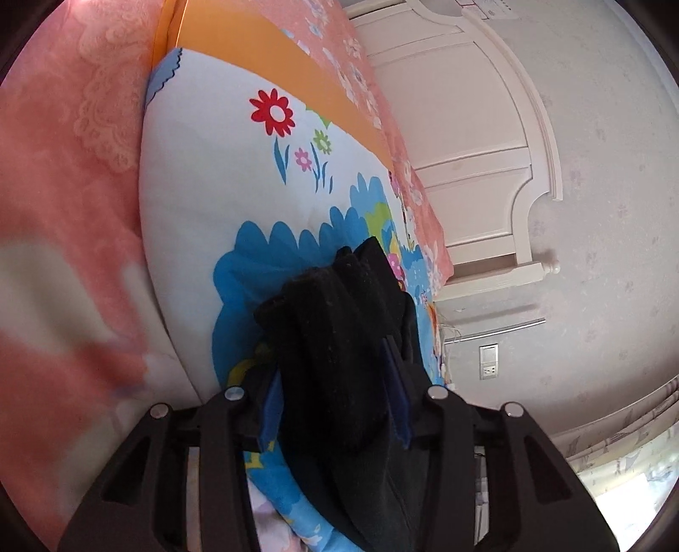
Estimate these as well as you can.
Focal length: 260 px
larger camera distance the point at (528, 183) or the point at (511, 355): point at (511, 355)
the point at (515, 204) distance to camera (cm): 76.4
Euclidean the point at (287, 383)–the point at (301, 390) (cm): 0.7
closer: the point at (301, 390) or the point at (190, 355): point at (190, 355)
